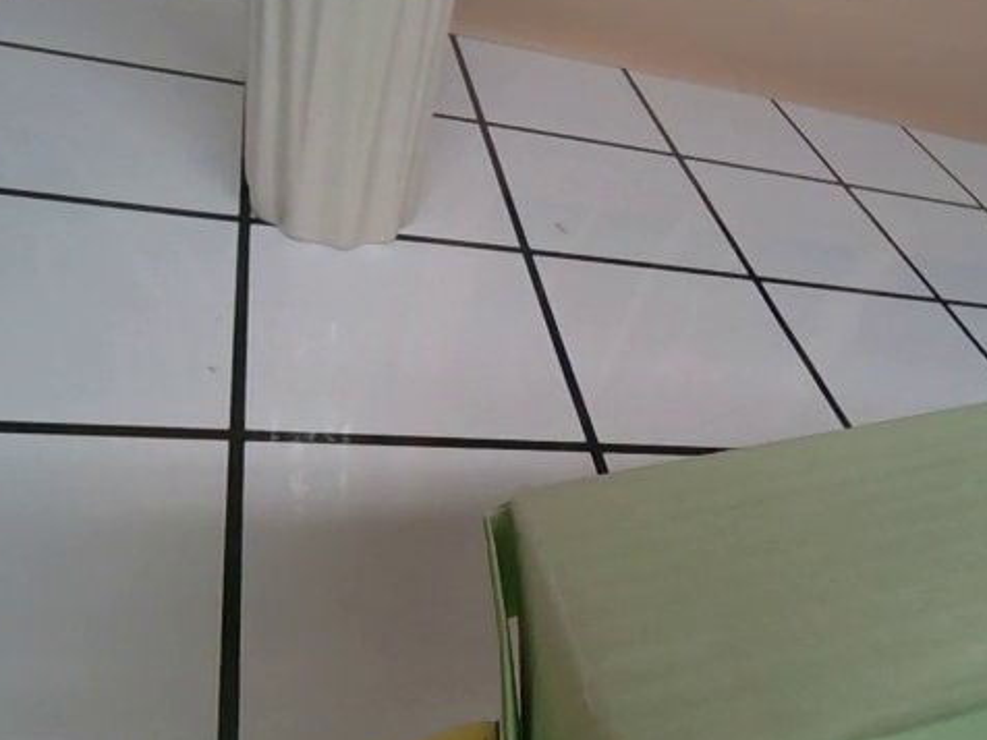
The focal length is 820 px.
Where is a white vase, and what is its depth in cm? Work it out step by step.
Position in the image: (345, 40)
Opposite edges: (247, 103), (430, 109)
Size in pixels = sqrt((430 - 247)^2 + (109 - 103)^2) = 183 px
True size ≈ 5.5 cm
Depth = focal length * true size / size in pixels = 820 * 5.5 / 183 = 24.6 cm
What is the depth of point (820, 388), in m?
0.296
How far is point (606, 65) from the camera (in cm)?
45.9
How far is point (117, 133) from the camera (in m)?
0.287
